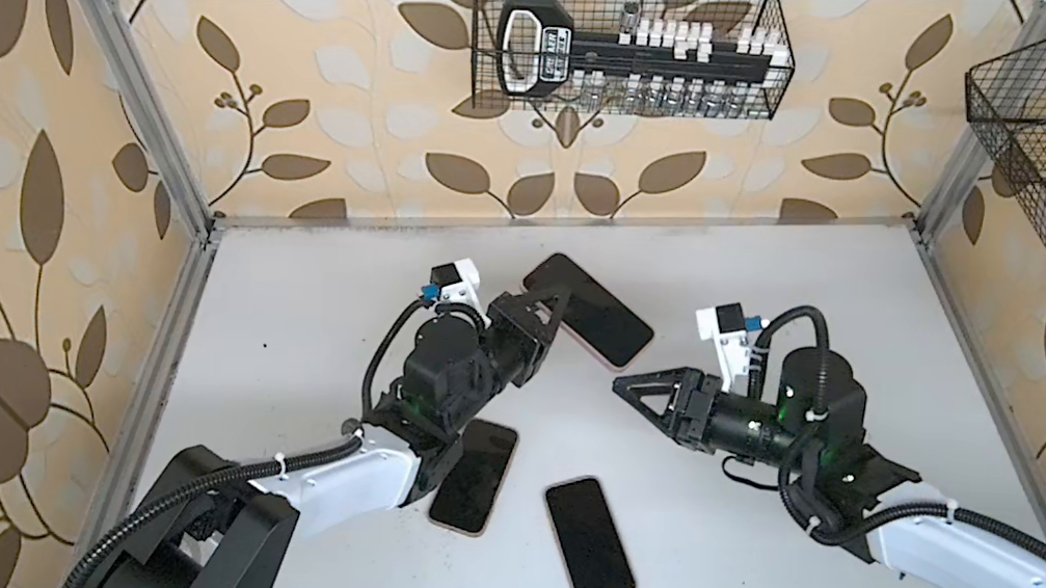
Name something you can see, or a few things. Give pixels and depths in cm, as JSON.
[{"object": "black socket set rail", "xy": [540, 51], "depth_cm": 85.2}]
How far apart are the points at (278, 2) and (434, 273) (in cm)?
44.7
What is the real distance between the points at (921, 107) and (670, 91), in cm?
45.0
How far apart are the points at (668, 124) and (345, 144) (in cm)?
48.1
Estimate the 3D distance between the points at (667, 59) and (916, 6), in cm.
38.8
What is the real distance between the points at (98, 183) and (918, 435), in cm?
112.4
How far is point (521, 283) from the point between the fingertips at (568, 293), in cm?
5.3
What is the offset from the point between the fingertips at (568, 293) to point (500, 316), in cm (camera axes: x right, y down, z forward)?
-7.3, 2.3, -7.7
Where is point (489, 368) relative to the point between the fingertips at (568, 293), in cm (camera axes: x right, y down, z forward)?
-8.2, 7.3, -9.0
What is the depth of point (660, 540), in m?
0.896
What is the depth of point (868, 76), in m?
1.062
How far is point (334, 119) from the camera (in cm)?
112.1
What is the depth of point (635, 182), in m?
1.209
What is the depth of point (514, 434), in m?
0.977
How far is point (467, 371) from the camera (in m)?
0.678
